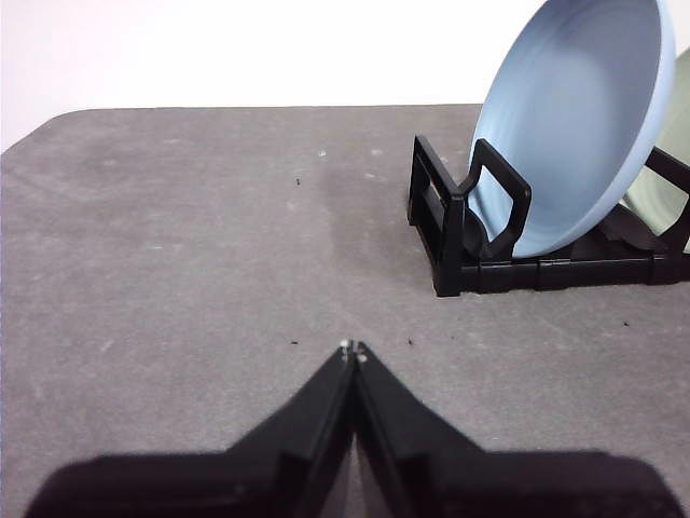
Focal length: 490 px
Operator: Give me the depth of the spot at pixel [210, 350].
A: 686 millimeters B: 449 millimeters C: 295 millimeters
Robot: C
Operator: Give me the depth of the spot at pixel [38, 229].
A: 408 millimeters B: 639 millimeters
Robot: A
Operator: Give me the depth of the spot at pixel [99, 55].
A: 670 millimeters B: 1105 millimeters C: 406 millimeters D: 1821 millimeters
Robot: A
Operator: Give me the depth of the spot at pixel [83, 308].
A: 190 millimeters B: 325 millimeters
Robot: B
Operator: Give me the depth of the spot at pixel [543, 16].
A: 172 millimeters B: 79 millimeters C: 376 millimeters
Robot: C
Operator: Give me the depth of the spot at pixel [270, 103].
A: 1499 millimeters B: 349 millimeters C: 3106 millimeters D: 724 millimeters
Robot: D
